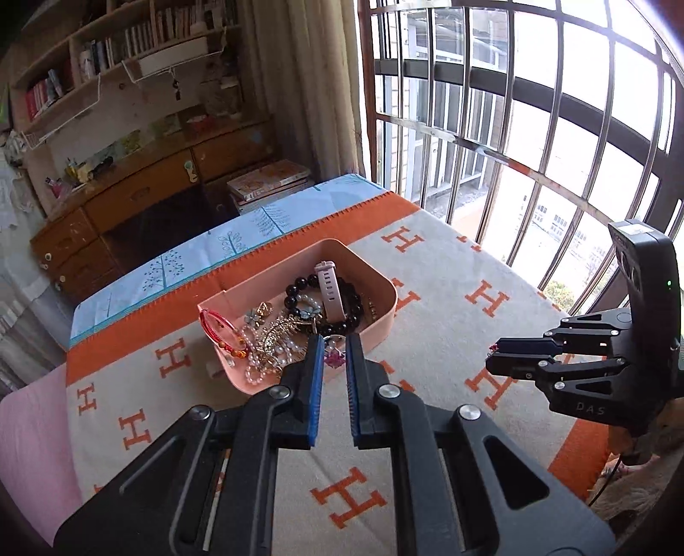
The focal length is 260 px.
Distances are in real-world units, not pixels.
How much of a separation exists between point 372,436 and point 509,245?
0.73 m

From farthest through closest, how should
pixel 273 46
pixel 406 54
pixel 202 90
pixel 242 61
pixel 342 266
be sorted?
pixel 202 90, pixel 242 61, pixel 273 46, pixel 406 54, pixel 342 266

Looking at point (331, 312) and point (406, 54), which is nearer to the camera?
point (331, 312)

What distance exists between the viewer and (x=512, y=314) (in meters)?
0.27

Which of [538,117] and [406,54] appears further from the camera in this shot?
[406,54]

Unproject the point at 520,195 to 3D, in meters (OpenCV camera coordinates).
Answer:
(0.453, -0.179, 0.514)

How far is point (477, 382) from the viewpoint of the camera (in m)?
0.21

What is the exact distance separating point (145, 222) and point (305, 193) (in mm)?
824

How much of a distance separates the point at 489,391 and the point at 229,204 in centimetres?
108.0

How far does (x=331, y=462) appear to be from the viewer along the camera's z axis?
0.587 feet

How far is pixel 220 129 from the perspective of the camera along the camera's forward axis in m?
0.83

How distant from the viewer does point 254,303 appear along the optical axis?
11.71 inches

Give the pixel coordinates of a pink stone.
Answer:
(333, 354)

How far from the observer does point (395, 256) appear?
353mm

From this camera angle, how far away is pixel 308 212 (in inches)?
17.66

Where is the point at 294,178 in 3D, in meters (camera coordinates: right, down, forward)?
(-0.132, -0.290, 0.810)

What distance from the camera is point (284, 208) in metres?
0.47

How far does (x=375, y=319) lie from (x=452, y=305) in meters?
0.10
